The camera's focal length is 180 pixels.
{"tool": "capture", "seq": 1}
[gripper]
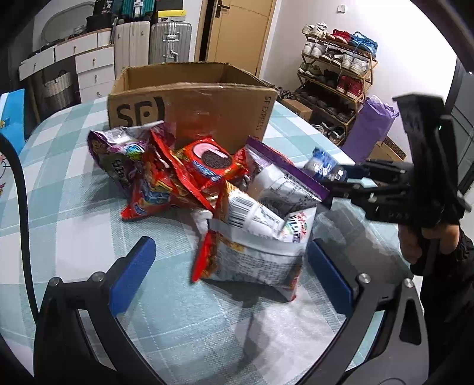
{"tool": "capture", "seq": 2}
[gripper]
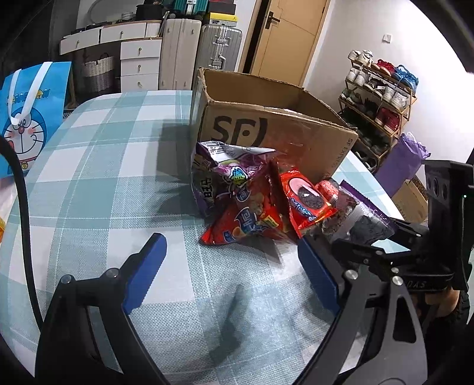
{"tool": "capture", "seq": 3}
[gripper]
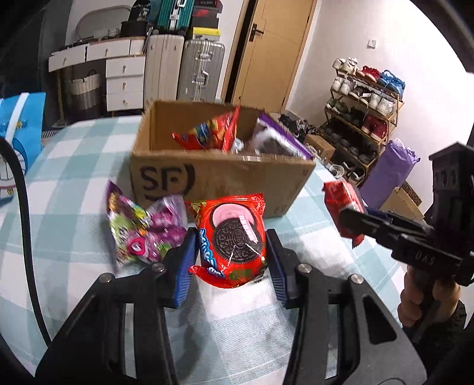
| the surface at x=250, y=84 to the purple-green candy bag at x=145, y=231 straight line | 275 cm. |
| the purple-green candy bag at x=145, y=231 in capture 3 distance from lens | 19 cm. |
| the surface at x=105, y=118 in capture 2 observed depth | 35 cm. |
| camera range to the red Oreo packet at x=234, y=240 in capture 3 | 12 cm. |
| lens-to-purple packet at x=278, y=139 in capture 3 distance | 26 cm. |
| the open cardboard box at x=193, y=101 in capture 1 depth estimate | 23 cm. |
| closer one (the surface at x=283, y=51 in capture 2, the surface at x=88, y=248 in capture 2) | The surface at x=88, y=248 in capture 2. |
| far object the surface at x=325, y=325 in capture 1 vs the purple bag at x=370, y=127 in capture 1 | The purple bag at x=370, y=127 in capture 1. |
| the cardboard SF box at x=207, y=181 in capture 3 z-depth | 21 cm. |
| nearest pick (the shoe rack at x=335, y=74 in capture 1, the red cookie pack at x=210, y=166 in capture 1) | The red cookie pack. |
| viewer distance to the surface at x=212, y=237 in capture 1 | 17 cm. |
